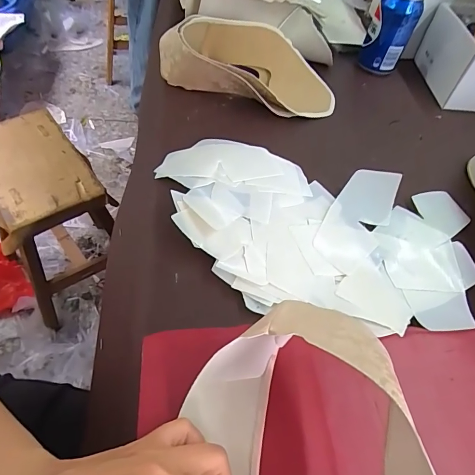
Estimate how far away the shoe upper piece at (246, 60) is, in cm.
53.0
